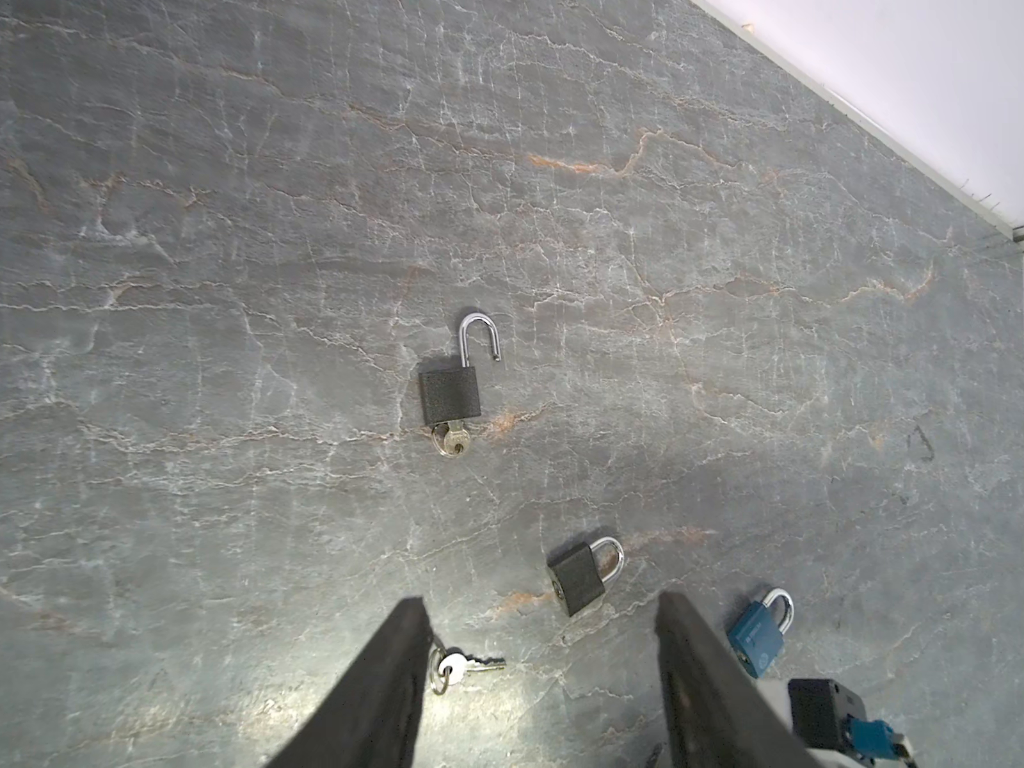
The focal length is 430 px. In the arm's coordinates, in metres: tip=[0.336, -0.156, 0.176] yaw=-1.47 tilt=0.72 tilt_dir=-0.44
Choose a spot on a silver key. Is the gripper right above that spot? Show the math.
Silver key: pixel (456, 662)
Where the gripper would land: (408, 515)
Gap right in the picture ≈ 0.029 m
Gap up in the picture ≈ -0.077 m
Picture right, in the arm's axes = (cos(yaw), sin(yaw)) = (cos(-1.47), sin(-1.47)) = (0.101, -0.995)
Picture up, in the arm's axes = (-sin(yaw), cos(yaw)) = (0.995, 0.101)
Move = gap right * picture right + gap up * picture up = 0.029 * (0.101, -0.995) + (-0.077) * (0.995, 0.101) = (-0.074, -0.037) m
New position = tip + move = (0.336, -0.156) + (-0.074, -0.037) = (0.262, -0.193) m
Distance to move = sqrt((-0.074)^2 + (-0.037)^2) = 0.083 m
Lined up (within 0.02 m)? 0.083 >= 0.02, so no
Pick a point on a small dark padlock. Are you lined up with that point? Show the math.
Small dark padlock: pixel (447, 388)
Where the gripper would land: (408, 515)
Gap right in the picture ≈ 0.017 m
Gap up in the picture ≈ 0.067 m
Picture right, in the arm's axes = (cos(yaw), sin(yaw)) = (cos(-1.47), sin(-1.47)) = (0.101, -0.995)
Picture up, in the arm's axes = (-sin(yaw), cos(yaw)) = (0.995, 0.101)
Move = gap right * picture right + gap up * picture up = 0.017 * (0.101, -0.995) + 0.067 * (0.995, 0.101) = (0.068, -0.010) m
New position = tip + move = (0.336, -0.156) + (0.068, -0.010) = (0.404, -0.166) m
Distance to move = sqrt(0.068^2 + (-0.010)^2) = 0.069 m
Lined up (within 0.02 m)? 0.069 >= 0.02, so no
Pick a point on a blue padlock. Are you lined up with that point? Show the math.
Blue padlock: pixel (754, 638)
Where the gripper would land: (408, 515)
Gap right in the picture ≈ 0.247 m
Gap up in the picture ≈ -0.095 m
Picture right, in the arm's axes = (cos(yaw), sin(yaw)) = (cos(-1.47), sin(-1.47)) = (0.101, -0.995)
Picture up, in the arm's axes = (-sin(yaw), cos(yaw)) = (0.995, 0.101)
Move = gap right * picture right + gap up * picture up = 0.247 * (0.101, -0.995) + (-0.095) * (0.995, 0.101) = (-0.070, -0.255) m
New position = tip + move = (0.336, -0.156) + (-0.070, -0.255) = (0.266, -0.411) m
Distance to move = sqrt((-0.070)^2 + (-0.255)^2) = 0.264 m
Lined up (within 0.02 m)? 0.264 >= 0.02, so no
